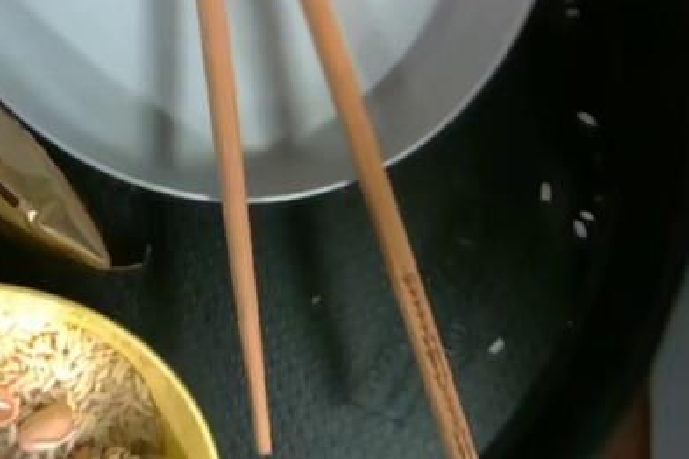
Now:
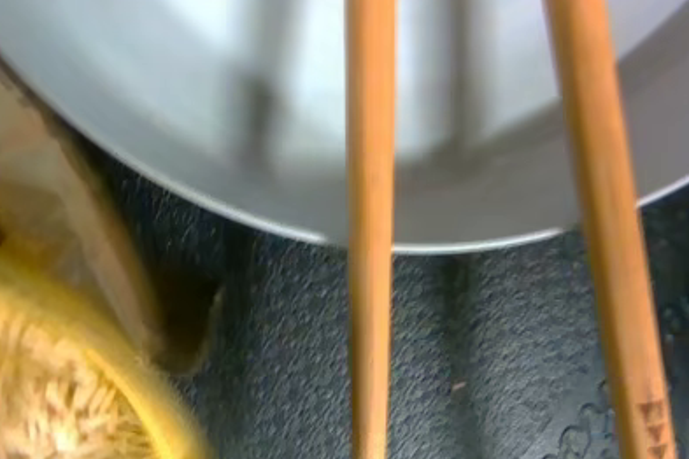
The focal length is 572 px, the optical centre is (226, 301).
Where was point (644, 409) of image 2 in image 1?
[405, 279]
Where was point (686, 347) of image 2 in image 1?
[457, 261]
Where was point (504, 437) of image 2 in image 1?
[353, 334]
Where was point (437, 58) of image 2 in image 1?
[269, 90]
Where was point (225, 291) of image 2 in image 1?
[153, 249]
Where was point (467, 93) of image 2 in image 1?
[290, 110]
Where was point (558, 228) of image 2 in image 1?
[349, 180]
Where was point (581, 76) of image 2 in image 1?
[341, 92]
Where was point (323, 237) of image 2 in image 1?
[208, 197]
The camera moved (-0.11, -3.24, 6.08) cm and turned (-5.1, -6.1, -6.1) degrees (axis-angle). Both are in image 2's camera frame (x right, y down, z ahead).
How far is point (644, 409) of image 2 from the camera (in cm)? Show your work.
Match in image 1: (405, 279)
Lens distortion: small
Corrected for the turn = (405, 279) rotated by (5.1, 6.1, 6.1) degrees = (480, 249)
Disparity in x = 480 - 644 = -164 px
Pixels from centre = 480 - 226 = 254 px
Depth = (focal length * move right - pixels from centre * move ahead) / disparity = (572 * (-0.11) - 254 * 6.08) / (-164) = (-62.92 - 1544.32) / (-164) = -1607.24 / (-164) = 9.8 cm
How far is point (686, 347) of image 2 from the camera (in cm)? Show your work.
Match in image 1: (457, 261)
Lens distortion: small
Corrected for the turn = (457, 261) rotated by (5.1, 6.1, 6.1) degrees = (540, 236)
Disparity in x = 540 - 686 = -146 px
Pixels from centre = 540 - 226 = 314 px
Depth = (focal length * move right - pixels from centre * move ahead) / disparity = (572 * (-0.11) - 314 * 6.08) / (-146) = (-62.92 - 1909.12) / (-146) = -1972.04 / (-146) = 13.5 cm
